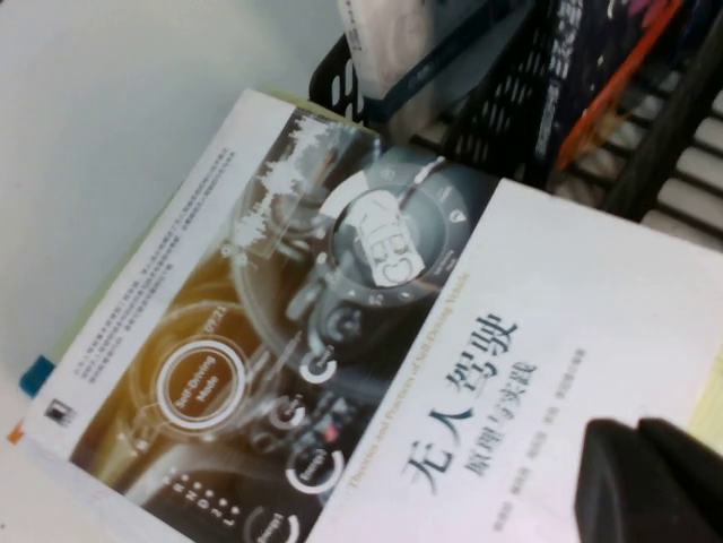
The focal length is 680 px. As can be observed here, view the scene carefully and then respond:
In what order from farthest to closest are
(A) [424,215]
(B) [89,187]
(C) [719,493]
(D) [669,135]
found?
(B) [89,187]
(D) [669,135]
(A) [424,215]
(C) [719,493]

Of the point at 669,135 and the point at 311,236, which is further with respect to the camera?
the point at 669,135

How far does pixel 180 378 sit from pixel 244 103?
0.144 meters

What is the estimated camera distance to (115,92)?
503 mm

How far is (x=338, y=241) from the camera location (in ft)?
1.000

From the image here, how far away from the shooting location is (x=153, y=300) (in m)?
0.311

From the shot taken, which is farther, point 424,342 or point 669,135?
point 669,135

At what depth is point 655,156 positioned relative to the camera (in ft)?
1.108

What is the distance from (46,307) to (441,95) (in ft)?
0.952

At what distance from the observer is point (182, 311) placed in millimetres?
306

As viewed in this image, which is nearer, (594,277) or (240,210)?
(594,277)

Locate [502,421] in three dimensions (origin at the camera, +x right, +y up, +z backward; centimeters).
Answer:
(5.4, -5.1, -26.1)

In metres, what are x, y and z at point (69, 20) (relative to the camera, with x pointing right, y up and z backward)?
(-0.226, 0.207, -0.539)

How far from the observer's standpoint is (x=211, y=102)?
48.5 cm

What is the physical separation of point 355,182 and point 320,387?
0.097 metres

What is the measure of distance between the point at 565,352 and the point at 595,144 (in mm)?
179

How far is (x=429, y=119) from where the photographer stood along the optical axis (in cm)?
46.1

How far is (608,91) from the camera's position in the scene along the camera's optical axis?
34.4 cm

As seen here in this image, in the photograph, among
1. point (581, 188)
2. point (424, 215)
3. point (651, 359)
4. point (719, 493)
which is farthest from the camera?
point (581, 188)

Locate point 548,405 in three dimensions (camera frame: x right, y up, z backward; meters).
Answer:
(0.072, -0.045, -0.260)

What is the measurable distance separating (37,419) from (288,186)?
0.150 m

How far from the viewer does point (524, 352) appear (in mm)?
270

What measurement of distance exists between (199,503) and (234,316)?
0.078 meters
